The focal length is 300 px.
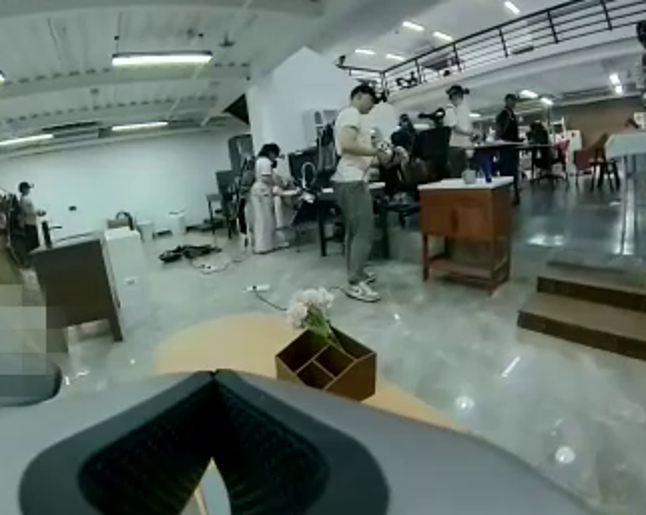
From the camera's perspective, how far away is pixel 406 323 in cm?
193.1

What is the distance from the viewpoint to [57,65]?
2.24 m

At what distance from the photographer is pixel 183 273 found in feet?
10.60

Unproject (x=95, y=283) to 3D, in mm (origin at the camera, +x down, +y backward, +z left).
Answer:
(202, -1537, 1396)

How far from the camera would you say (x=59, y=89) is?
100.53 inches

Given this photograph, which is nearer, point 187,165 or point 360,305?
point 360,305

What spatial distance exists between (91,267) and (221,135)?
399.4cm

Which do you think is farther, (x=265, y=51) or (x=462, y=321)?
(x=265, y=51)

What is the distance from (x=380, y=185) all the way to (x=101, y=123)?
432.9 cm

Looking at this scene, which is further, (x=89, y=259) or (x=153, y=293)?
(x=153, y=293)

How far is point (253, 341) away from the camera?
37.79 inches

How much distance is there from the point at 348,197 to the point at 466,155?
192.8 cm

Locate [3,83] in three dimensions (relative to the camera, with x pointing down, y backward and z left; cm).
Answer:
(-226.9, -202.6, 392.7)

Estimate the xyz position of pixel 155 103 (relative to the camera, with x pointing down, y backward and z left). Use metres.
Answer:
(-2.602, -4.074, 2.644)

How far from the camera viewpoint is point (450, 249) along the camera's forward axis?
254.4 cm

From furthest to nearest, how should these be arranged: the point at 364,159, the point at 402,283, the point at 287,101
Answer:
the point at 287,101, the point at 402,283, the point at 364,159

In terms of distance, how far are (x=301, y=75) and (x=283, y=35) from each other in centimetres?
134.4

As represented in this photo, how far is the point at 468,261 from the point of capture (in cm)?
241.1

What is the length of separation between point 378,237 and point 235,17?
2806mm

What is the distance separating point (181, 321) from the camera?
2.06m

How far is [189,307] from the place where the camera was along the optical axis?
7.594 feet

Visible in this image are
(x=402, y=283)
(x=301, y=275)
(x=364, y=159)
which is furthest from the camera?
(x=301, y=275)

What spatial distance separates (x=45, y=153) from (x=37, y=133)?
0.42 m
